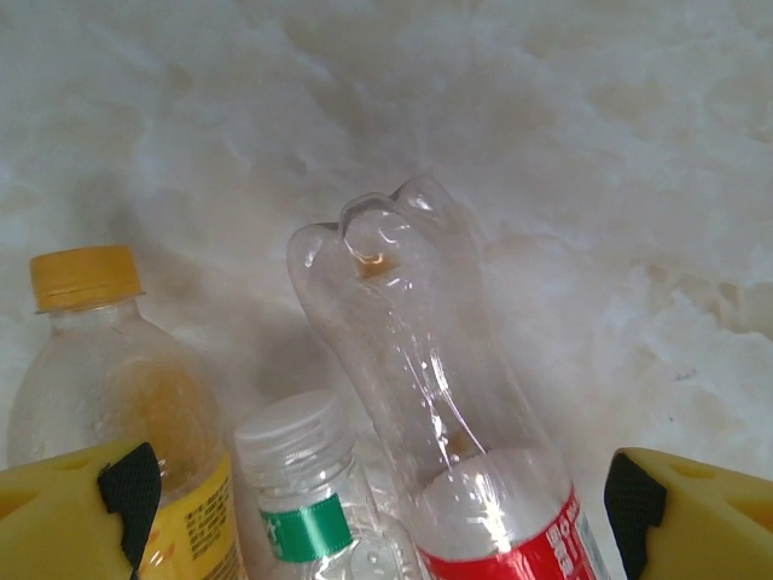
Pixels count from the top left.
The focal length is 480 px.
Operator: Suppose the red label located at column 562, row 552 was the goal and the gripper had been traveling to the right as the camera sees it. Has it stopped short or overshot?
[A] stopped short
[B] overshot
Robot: [A]
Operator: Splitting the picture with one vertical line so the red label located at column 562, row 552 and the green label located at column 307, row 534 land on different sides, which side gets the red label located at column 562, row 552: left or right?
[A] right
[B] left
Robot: [A]
